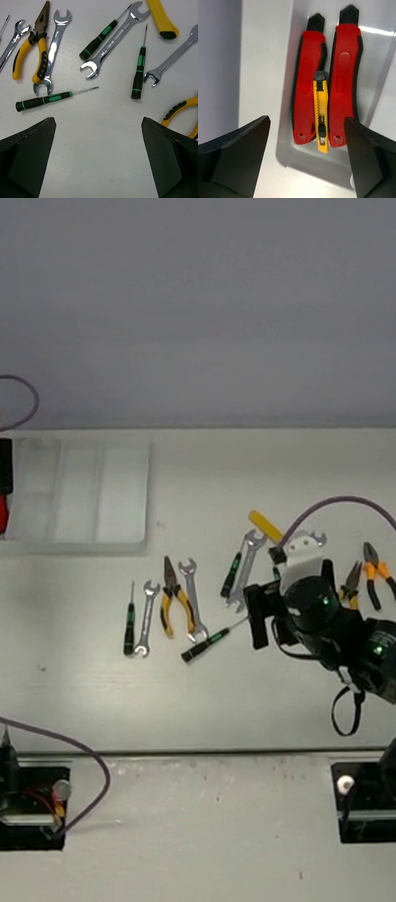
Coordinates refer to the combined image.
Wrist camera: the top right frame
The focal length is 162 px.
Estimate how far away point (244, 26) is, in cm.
21.8
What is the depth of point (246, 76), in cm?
23.9
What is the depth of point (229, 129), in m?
0.29
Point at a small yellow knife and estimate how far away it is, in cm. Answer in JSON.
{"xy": [321, 115], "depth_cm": 19.2}
